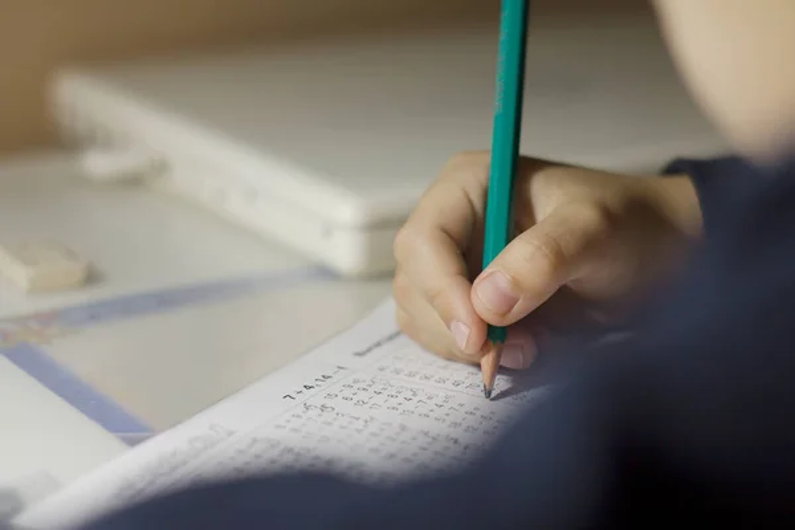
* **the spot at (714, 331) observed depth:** 18.0 in
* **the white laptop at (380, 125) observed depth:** 29.0 in
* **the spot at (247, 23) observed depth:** 36.0 in
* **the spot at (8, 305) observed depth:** 24.6 in
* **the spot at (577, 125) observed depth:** 29.1 in
